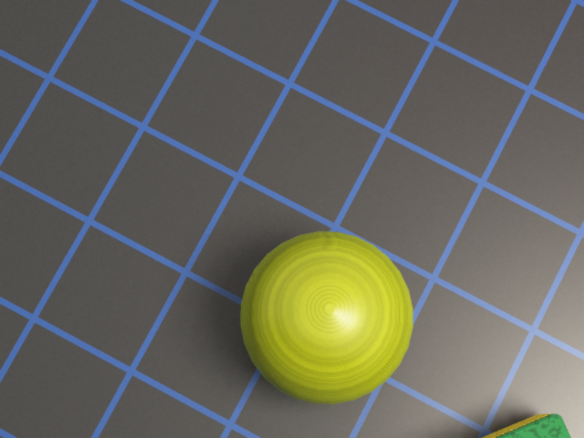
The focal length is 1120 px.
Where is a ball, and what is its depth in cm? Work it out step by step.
Location: (326, 318)
Edges: (326, 232), (326, 403)
Apparent size = 403 - 232 = 171 px
Actual size: about 6.9 cm
Distance = focal length * actual size / apparent size = 1120 * 6.9 / 171 = 45.2 cm
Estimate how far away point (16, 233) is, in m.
0.507
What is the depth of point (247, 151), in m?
0.515
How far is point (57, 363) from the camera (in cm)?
49.7
